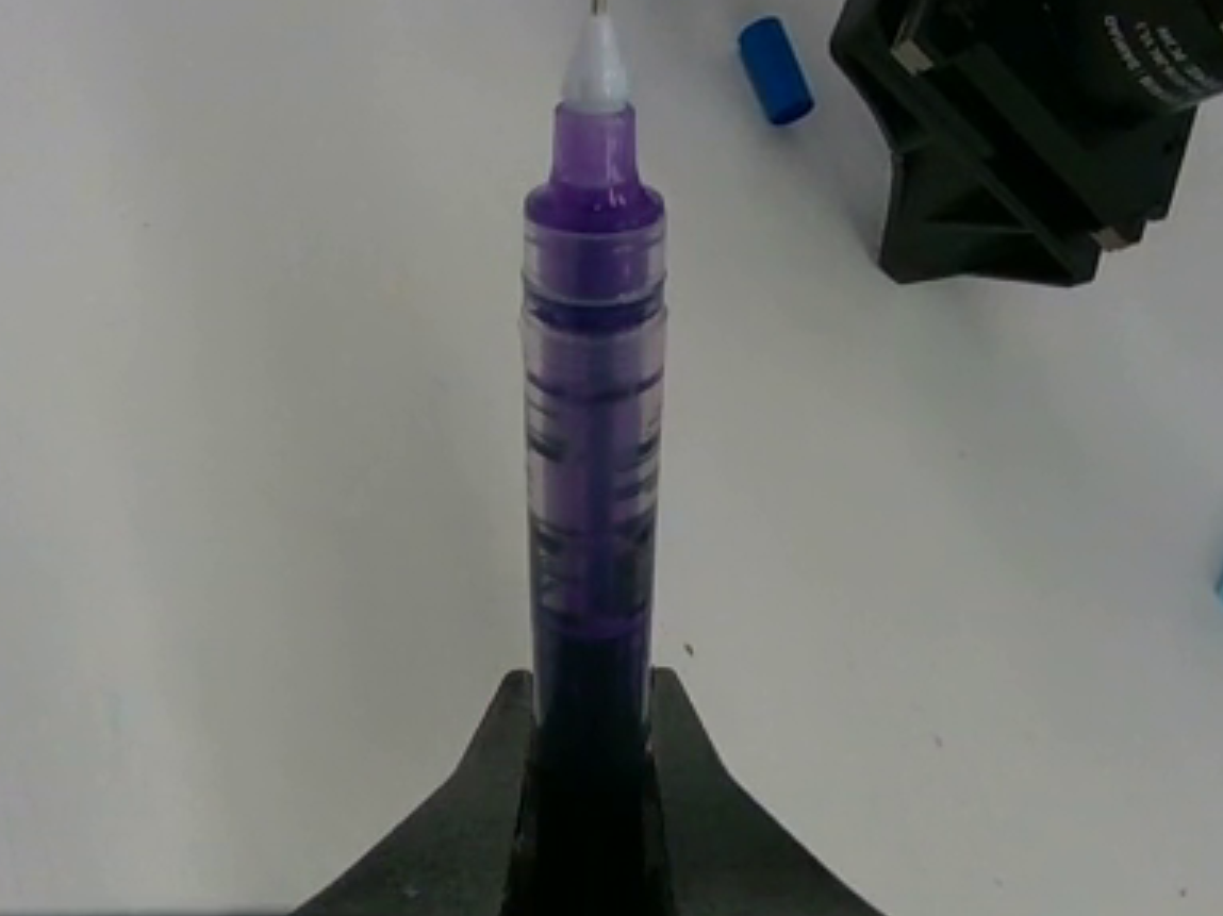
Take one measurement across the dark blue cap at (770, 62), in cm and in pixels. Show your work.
Physical span ≈ 3.4 cm
Opposite edges: (755, 24), (793, 119)
Span in pixels = √((793 − 755)² + (119 − 24)²) = 102 px
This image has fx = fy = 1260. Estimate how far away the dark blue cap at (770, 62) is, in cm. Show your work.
Distance from the camera = focal length × physical span ÷ span in pixels = 1260 × 3.4 ÷ 102 = 42.0 cm
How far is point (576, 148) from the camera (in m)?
0.08
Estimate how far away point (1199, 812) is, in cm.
39.7
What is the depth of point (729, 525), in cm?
36.3
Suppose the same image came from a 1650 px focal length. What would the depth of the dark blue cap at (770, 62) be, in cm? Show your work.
Distance from the camera = focal length × physical span ÷ span in pixels = 1650 × 3.4 ÷ 102 = 55.0 cm
